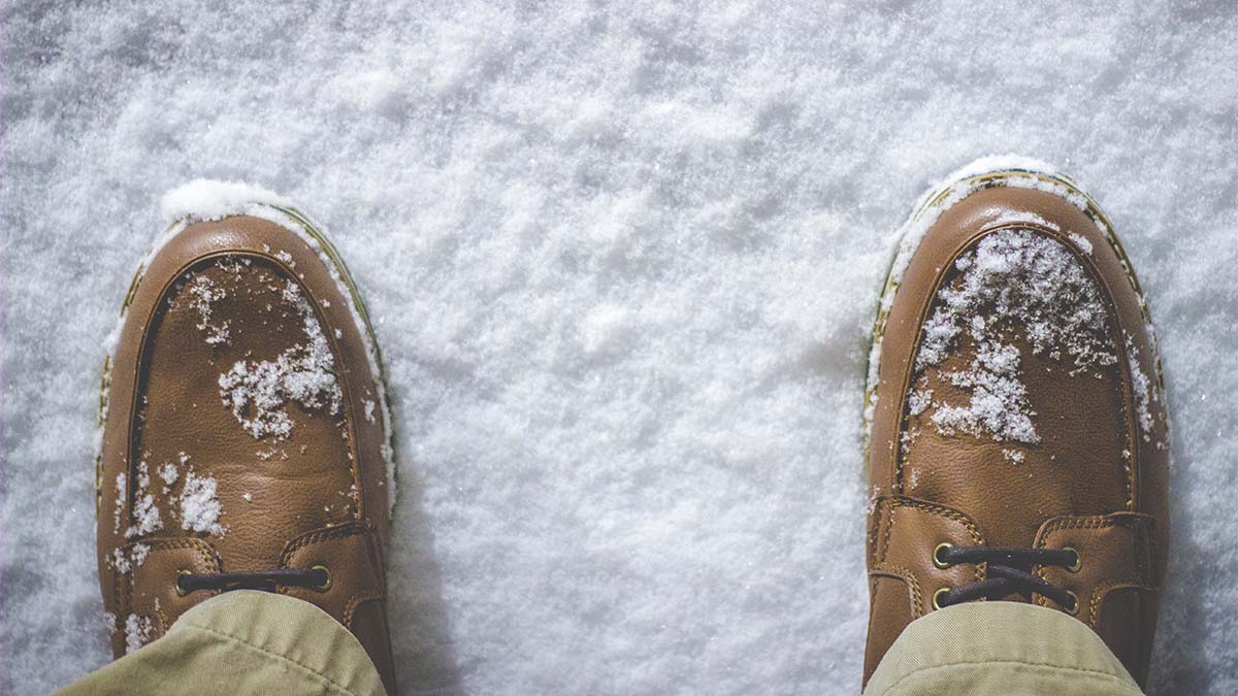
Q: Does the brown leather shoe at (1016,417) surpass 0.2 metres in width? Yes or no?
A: no
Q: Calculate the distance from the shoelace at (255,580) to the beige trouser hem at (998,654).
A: 0.250 metres
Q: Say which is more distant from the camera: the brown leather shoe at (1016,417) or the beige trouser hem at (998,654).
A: the brown leather shoe
